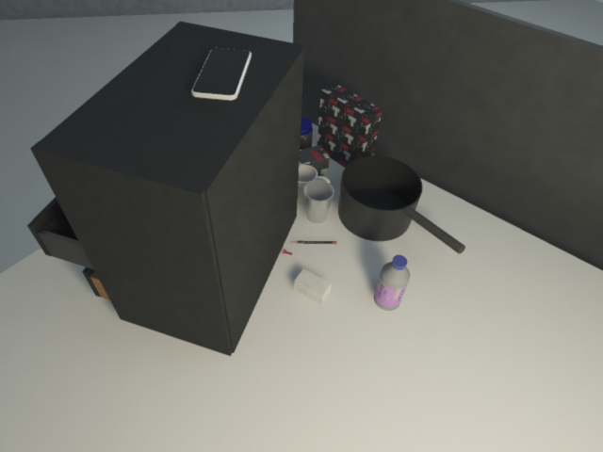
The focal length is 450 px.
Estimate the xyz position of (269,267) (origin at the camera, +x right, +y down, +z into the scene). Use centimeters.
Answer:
(-7.2, 9.6, 102.4)

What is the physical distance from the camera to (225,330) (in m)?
0.83

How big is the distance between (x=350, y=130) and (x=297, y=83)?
38.9 cm

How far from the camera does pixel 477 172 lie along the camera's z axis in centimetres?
130.0

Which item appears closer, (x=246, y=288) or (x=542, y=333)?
(x=246, y=288)

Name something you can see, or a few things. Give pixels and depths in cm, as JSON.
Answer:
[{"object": "phone", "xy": [221, 73], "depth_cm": 73.7}, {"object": "block", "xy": [312, 286], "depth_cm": 98.4}, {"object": "bottle", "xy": [392, 283], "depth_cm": 91.6}, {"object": "box", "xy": [347, 125], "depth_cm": 120.3}]

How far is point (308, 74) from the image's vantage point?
149.8 cm

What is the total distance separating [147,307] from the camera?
86.2 centimetres

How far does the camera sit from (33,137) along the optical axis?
2511 mm

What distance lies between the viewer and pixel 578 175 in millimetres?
1117

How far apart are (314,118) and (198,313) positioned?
989 mm

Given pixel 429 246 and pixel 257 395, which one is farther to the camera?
pixel 429 246

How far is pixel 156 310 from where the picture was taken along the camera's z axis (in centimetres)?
85.7

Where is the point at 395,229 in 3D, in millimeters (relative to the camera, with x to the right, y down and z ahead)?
(230, 8, 1095)

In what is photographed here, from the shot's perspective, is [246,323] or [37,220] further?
[246,323]

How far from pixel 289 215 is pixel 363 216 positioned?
0.18 metres

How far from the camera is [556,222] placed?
4.036 feet

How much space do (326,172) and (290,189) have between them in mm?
262
